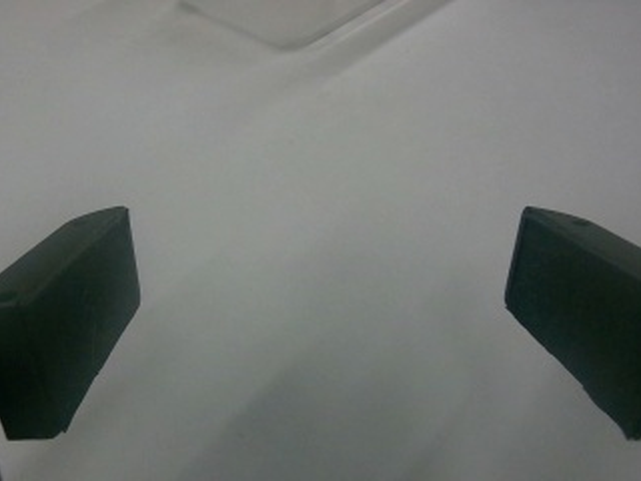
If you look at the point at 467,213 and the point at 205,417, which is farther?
the point at 467,213

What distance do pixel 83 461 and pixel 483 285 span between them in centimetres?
13.2

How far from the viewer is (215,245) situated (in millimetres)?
163

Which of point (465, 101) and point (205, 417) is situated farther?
point (465, 101)

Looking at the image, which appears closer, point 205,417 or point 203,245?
point 205,417

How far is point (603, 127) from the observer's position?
19.3cm

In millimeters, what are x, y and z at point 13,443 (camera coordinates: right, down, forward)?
(-88, 58, 117)

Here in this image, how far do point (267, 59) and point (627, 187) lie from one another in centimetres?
18.4

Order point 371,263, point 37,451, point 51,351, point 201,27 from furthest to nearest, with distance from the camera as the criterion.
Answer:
point 201,27
point 371,263
point 37,451
point 51,351

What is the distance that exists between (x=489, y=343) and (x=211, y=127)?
0.15 metres

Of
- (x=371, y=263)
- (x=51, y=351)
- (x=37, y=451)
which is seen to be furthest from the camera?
(x=371, y=263)

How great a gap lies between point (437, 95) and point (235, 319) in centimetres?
14.5

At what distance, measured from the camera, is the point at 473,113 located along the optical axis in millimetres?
203

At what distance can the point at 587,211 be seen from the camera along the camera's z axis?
16.4 cm

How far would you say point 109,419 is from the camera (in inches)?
4.84

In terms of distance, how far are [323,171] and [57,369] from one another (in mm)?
133

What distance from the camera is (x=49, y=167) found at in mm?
197

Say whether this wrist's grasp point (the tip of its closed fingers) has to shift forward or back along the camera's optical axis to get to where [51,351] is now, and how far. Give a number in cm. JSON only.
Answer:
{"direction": "back", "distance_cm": 4.4}

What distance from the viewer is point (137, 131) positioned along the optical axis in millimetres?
211

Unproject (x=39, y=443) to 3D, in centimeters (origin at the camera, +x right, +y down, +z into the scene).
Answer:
(-8.1, 5.9, 11.9)

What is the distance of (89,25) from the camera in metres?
0.29

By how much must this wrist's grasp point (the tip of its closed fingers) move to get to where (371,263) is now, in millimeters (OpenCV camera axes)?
(15, 6, 42)

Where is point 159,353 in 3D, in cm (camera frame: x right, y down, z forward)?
(-5.2, 3.6, 13.6)

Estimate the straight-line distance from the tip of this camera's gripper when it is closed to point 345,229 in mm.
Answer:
53

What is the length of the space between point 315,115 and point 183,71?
92 millimetres

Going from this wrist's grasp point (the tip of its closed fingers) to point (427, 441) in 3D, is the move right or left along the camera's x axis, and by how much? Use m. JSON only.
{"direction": "right", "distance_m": 0.026}

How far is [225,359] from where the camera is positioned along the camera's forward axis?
0.13 m
